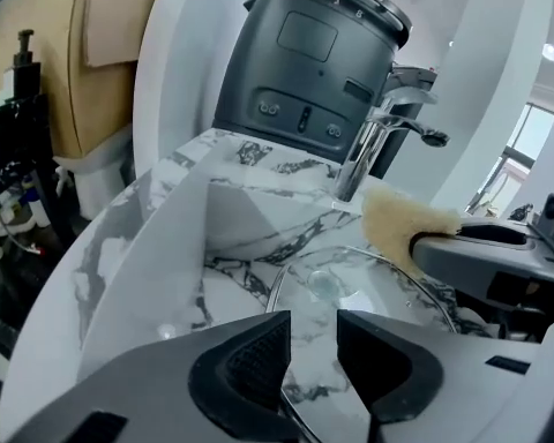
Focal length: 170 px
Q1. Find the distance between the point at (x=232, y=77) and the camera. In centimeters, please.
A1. It's about 47.5 centimeters away.

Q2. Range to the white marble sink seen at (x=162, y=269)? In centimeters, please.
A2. It's roughly 10.5 centimeters from the lens.

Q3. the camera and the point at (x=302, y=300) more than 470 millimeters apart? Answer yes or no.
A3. No

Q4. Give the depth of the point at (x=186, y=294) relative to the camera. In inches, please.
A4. Somewhere near 7.0 inches.

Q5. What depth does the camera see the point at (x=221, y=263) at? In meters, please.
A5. Looks like 0.275 meters.

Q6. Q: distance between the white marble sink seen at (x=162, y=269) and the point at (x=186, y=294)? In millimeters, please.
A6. Estimated: 92 millimeters.

